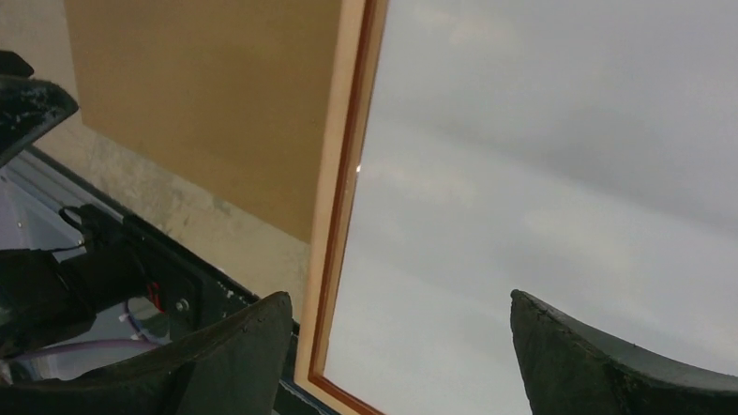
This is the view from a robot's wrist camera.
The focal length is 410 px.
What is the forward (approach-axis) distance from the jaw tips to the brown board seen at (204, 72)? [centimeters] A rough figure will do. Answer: 22 cm
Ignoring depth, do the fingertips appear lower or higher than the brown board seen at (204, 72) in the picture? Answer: lower
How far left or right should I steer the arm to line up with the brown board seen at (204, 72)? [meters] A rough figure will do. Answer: left: 0.15 m
